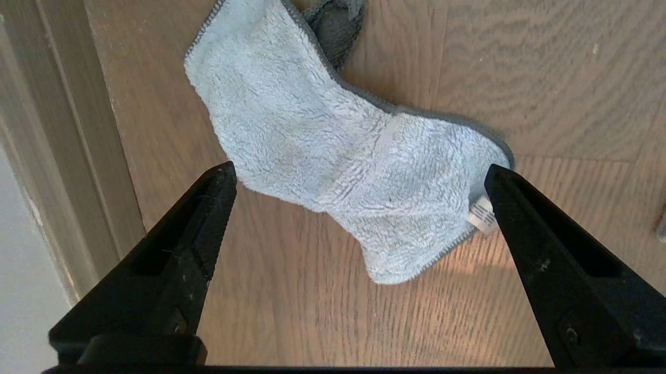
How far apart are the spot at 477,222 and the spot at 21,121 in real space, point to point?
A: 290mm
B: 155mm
A: 290mm

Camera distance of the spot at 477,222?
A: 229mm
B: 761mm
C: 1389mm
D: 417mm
A: 229mm

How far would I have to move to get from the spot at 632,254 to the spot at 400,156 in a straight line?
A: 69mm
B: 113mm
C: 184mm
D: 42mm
C: 184mm

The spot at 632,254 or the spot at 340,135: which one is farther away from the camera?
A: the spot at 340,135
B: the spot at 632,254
B: the spot at 632,254

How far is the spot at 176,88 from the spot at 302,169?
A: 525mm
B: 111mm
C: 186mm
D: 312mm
B: 111mm

